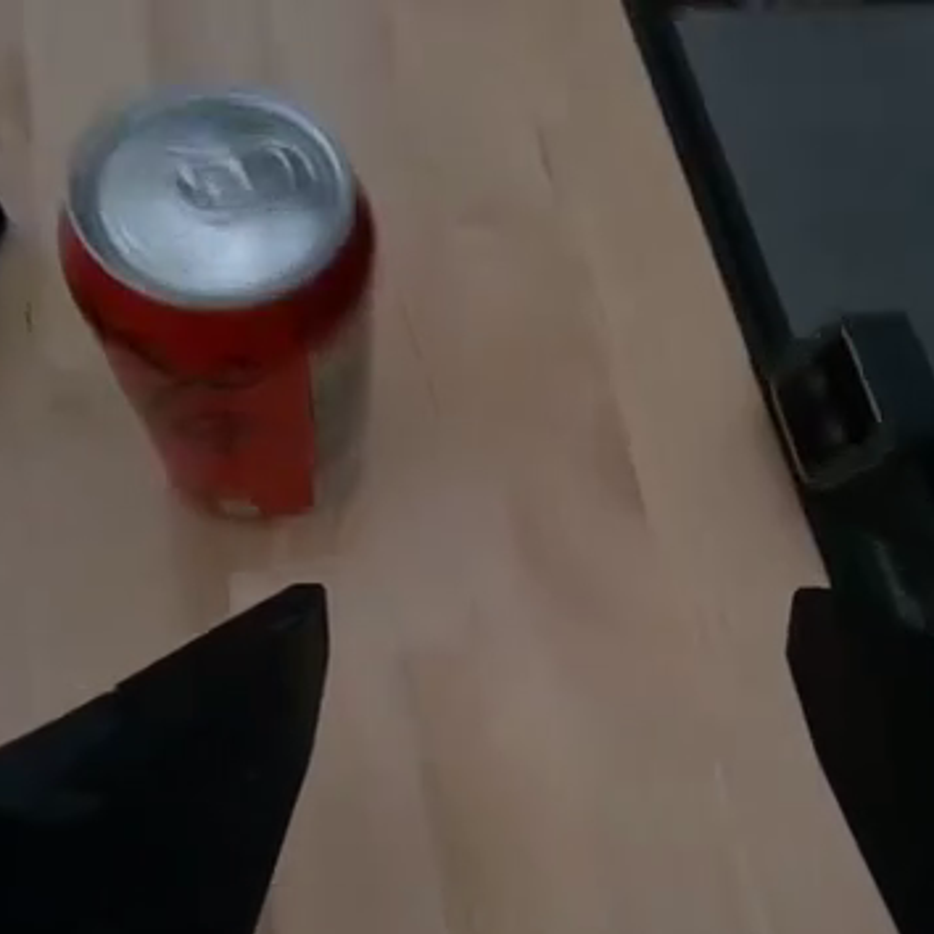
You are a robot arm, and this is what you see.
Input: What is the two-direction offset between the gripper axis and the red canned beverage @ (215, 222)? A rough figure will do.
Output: Move 6 centimeters left and 5 centimeters up.
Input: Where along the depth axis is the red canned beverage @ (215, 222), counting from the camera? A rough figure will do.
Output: It's roughly 17 centimeters from the lens.
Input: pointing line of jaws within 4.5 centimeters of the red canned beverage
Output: No
